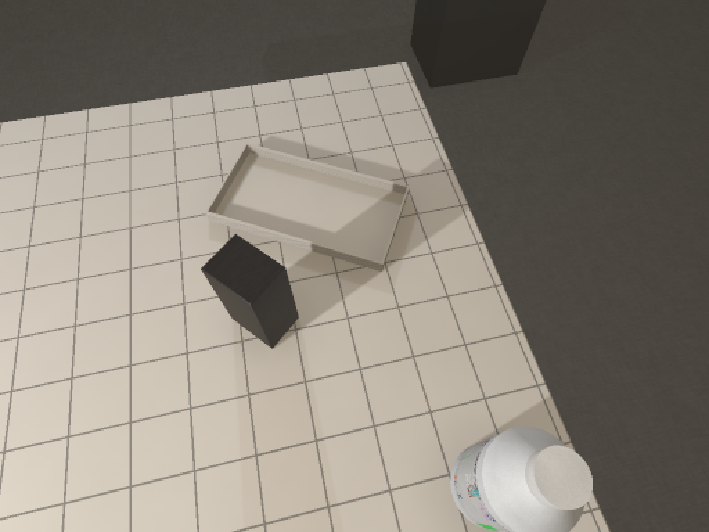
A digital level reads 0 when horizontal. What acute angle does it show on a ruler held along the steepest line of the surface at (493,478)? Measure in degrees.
57°

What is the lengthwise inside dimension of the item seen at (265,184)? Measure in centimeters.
18.3 cm

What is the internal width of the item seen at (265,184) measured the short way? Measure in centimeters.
9.4 cm

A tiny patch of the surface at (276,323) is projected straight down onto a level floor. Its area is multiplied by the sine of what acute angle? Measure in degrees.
0°

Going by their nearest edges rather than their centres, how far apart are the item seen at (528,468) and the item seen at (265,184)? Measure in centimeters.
17.3 cm

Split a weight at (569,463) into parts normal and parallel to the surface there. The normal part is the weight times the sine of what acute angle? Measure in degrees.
90°

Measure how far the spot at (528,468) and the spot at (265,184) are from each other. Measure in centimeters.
36.6 cm

